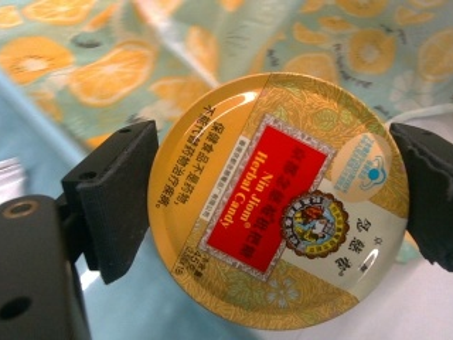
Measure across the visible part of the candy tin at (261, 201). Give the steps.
True size: about 6.4 cm
Edges: (149, 201), (406, 201)
Apparent size = 406 - 149 = 257 px
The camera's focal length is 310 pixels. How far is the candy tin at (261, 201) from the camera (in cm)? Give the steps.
Depth = focal length * true size / apparent size = 310 * 6.4 / 257 = 7.7 cm
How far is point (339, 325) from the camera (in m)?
0.20
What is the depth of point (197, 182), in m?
0.07
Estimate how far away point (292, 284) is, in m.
0.08
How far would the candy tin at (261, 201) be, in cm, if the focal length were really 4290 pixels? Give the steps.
Depth = focal length * true size / apparent size = 4290 * 6.4 / 257 = 106.8 cm
